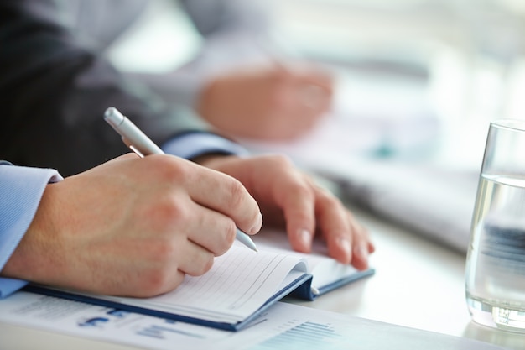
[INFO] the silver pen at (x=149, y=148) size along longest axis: 13 cm.
